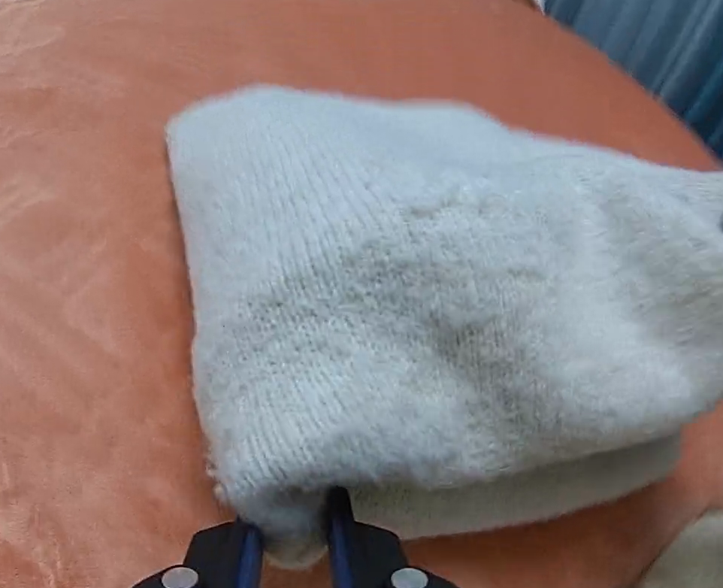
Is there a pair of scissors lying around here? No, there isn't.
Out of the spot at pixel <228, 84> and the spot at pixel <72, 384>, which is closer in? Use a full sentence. Comparing the spot at pixel <228, 84> and the spot at pixel <72, 384>, the smaller distance from the camera belongs to the spot at pixel <72, 384>.
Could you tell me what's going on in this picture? A gripper with two dark fingers is at the edge of a folded, fuzzy off-white knit garment lying on a soft orange surface.
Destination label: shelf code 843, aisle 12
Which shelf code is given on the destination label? Shelf code 843
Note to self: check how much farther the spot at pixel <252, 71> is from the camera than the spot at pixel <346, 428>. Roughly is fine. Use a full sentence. Subtracting the depth of the spot at pixel <346, 428> from that of the spot at pixel <252, 71> gives 27cm.
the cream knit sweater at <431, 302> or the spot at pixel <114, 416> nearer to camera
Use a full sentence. Weighing the cream knit sweater at <431, 302> against the spot at pixel <114, 416> for camera distance, the nearer is the cream knit sweater at <431, 302>.
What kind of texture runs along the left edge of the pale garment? Ribbed
